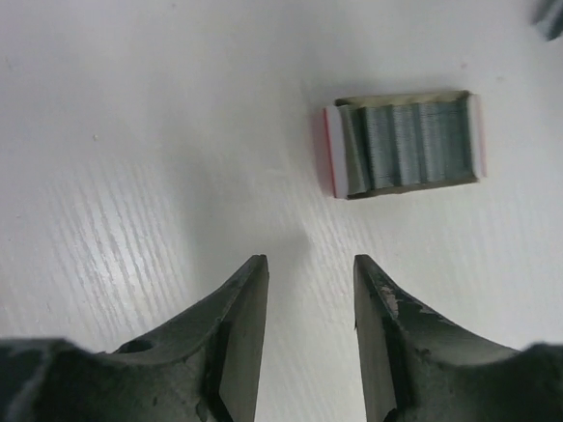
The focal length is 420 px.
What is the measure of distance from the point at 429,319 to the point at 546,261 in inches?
6.23

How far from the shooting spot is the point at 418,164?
182 millimetres

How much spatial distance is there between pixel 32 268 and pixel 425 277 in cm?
16.4

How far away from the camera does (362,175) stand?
175 millimetres

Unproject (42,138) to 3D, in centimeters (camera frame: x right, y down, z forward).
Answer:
(-8.8, -2.7, 16.2)

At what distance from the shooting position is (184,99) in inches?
6.68

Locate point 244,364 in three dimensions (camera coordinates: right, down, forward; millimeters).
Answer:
(-8, 36, 98)

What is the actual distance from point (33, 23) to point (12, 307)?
0.344 feet

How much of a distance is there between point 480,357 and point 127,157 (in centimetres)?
14.6

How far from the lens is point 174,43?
168mm

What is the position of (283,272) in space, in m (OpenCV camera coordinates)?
(0.001, 0.027, 0.180)

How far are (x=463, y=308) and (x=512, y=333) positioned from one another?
0.033 m

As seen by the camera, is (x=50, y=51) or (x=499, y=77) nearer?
(x=50, y=51)

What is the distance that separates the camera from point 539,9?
0.196 metres

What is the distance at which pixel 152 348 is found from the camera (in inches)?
2.86

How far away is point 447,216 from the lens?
193 mm

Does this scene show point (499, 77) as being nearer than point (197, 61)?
No

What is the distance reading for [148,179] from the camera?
169 millimetres

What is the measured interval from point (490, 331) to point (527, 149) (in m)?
0.094

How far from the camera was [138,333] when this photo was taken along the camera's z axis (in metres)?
0.171
